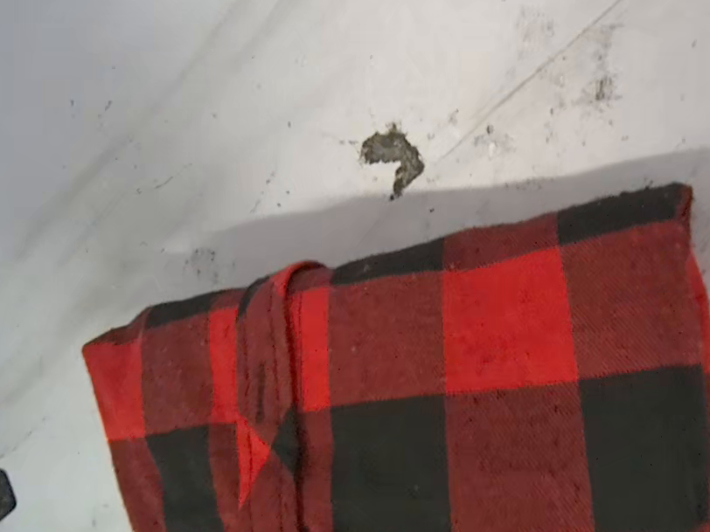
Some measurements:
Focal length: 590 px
Depth of the point at (x=393, y=514) from the viewer? Tell me briefly.
Roughly 180 mm from the viewpoint.
Camera distance of the point at (x=386, y=507)? Tell me briefly.
Roughly 182 mm from the viewpoint.
which is nearer, the point at (x=594, y=397) or the point at (x=207, y=190)
Tell me briefly.
Going with the point at (x=594, y=397).
